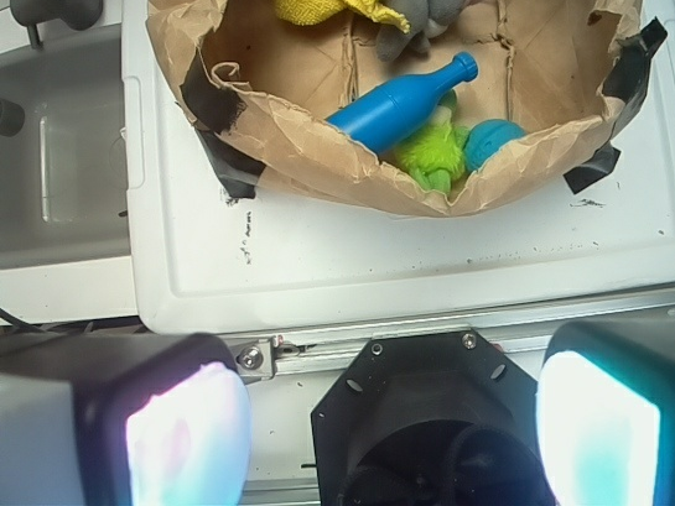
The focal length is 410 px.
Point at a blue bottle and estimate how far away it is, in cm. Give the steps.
Pixel: (387, 115)
Edges: (393, 79), (422, 124)
Span in the image = sqrt((422 - 393)**2 + (124 - 79)**2) = 54 px
Actual span ~ 3.0 cm
Depth = focal length * actual span / span in the image = 410 * 3.0 / 54 = 22.8 cm
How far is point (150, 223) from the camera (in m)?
0.288
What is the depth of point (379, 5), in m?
0.237
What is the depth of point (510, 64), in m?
0.271
